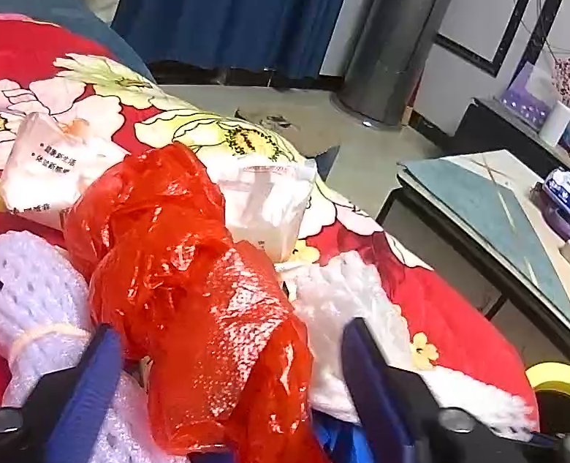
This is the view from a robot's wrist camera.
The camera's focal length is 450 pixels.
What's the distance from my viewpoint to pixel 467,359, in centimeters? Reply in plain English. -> The distance from the camera to pixel 467,359 is 24.8 cm.
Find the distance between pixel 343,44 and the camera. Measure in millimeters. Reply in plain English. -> Pixel 343,44 lies at roughly 2313 mm from the camera.
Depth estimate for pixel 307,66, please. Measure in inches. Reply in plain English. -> The distance from the camera to pixel 307,66 is 86.6 in.
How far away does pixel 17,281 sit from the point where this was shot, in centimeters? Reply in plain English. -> Looking through the camera, pixel 17,281 is about 13.4 cm away.
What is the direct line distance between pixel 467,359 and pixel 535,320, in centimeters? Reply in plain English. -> distance from pixel 467,359 to pixel 535,320 is roughly 55.7 cm
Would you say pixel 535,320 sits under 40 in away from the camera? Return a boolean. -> true
